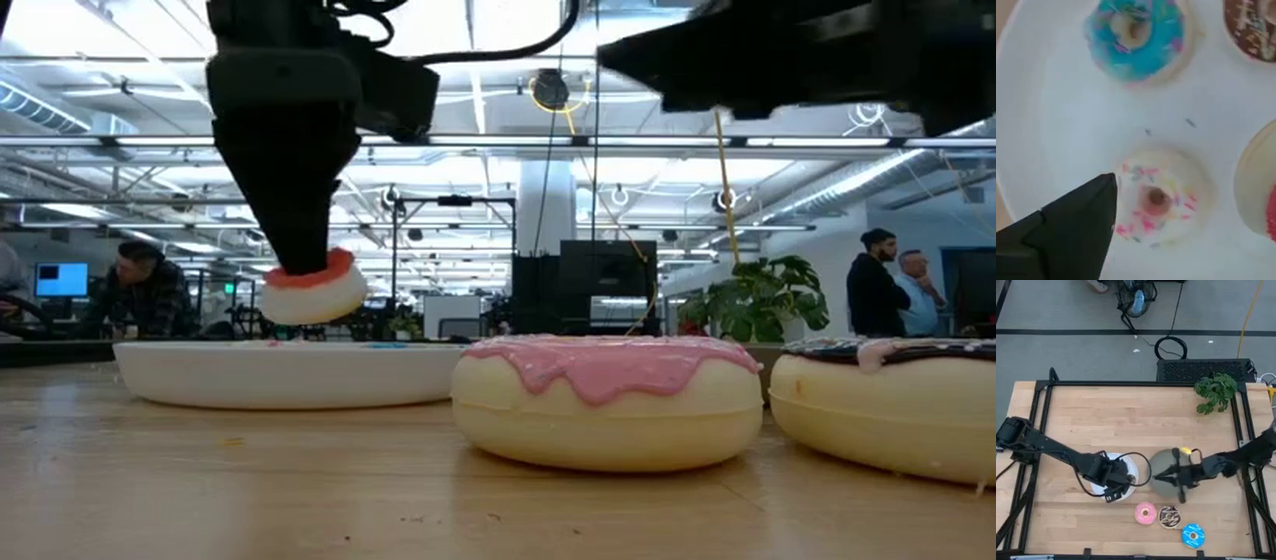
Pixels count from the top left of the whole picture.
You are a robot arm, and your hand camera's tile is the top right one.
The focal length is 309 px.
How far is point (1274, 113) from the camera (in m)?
0.153
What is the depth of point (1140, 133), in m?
0.160
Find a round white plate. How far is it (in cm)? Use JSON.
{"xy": [1034, 93], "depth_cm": 15.4}
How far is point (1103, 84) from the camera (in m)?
0.156
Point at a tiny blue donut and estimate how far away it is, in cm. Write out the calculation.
Pixel: (1134, 31)
Edges: (1085, 28), (1192, 28)
Size in the image = 1192 - 1085 = 107 px
Physical size ~ 5.0 cm
Depth = focal length * physical size / size in the image = 309 * 5.0 / 107 = 14.4 cm
